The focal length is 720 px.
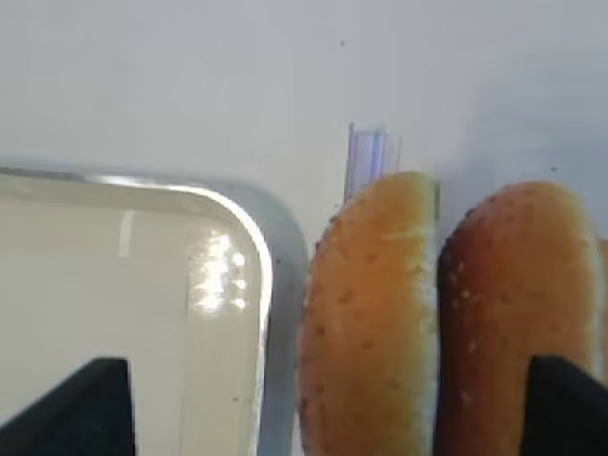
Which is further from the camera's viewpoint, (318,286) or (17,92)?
(17,92)

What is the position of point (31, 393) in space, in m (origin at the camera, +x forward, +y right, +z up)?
(0.255, -0.095, -0.058)

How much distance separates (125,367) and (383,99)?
15.0 centimetres

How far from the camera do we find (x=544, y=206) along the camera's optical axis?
0.530ft

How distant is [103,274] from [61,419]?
0.529 ft

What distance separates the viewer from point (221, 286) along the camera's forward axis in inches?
9.67

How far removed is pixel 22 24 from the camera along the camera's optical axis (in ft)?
0.84

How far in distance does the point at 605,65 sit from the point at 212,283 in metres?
0.14

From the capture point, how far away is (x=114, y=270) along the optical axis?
25.1 cm

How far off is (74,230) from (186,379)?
2.52 inches

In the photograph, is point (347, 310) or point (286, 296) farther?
point (286, 296)

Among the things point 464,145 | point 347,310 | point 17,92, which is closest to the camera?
point 347,310

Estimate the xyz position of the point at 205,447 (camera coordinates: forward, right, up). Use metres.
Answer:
(0.247, -0.034, -0.075)

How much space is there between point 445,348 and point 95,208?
14.2 centimetres

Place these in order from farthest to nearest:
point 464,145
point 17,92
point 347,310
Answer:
point 17,92, point 464,145, point 347,310

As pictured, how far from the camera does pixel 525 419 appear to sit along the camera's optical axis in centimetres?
11.7

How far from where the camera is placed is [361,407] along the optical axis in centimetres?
13.1

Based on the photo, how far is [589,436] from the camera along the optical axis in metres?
0.09

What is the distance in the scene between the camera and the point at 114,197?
0.810 feet

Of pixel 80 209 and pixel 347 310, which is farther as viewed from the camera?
pixel 80 209

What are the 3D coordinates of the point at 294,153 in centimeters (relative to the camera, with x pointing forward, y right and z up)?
(24.5, -0.3, 2.5)

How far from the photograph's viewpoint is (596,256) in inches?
5.83

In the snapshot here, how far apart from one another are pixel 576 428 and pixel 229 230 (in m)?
0.16
